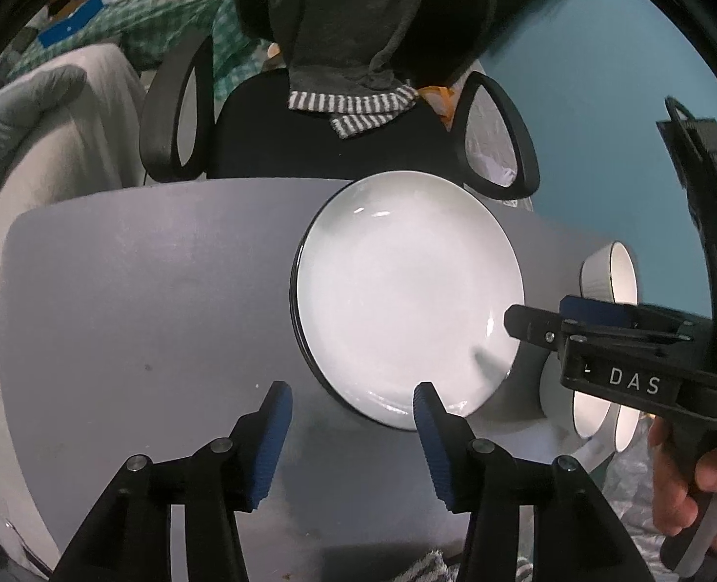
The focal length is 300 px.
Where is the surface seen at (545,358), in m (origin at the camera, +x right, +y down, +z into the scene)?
(0.208, 0.070, 0.280)

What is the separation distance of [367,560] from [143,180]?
3.726ft

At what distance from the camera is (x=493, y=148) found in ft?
2.620

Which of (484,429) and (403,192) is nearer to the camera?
(403,192)

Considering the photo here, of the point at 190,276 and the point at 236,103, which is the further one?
the point at 236,103

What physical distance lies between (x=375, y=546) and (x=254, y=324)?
226 millimetres

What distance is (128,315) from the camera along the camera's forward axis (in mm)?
169

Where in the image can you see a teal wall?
(586, 103)

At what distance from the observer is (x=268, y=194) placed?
0.211 metres

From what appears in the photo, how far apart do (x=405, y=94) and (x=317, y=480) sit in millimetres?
631

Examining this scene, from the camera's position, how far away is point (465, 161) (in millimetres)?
553

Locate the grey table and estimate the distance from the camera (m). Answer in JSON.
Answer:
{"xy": [148, 299], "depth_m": 0.175}

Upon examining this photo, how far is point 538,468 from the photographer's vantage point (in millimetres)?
64

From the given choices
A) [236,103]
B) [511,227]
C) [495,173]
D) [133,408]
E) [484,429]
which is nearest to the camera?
[133,408]

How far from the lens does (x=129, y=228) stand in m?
0.175

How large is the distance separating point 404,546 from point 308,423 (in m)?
0.168

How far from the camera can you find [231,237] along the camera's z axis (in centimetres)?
20.0

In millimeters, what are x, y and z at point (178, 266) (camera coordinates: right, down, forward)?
(-127, -19, 185)

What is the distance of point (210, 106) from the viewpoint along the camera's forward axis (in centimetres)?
40.8
